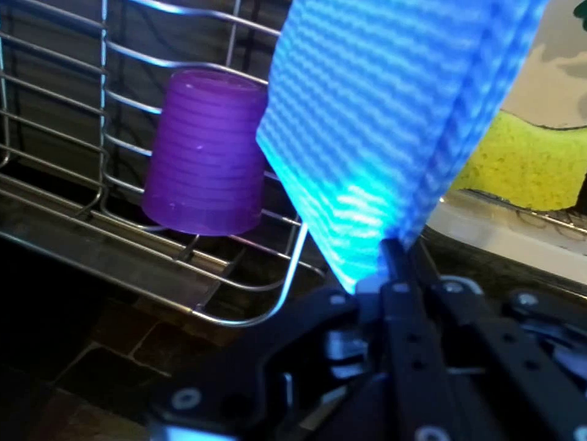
From this vantage point, how far off is pixel (298, 226)? Answer in millimeters. Reply in plain English.
I'd say 329 mm.
pixel (368, 196) further than 110 mm from cam
Write 1 for yes and 0 for no.
1
Find the depth of pixel (212, 135). Answer in millimeters. Reply in plain English.
Estimated at 251 mm.
Guess how far pixel (68, 46) is from the lens. Answer in millimeters. Reply in plain English.
Depth: 329 mm.
Which one is closer up, pixel (539, 90) or pixel (311, 419)? Reply in plain English.
Closer: pixel (311, 419)
Range to pixel (563, 90)? Answer in millimeters. Reply in plain English.
Roughly 473 mm.
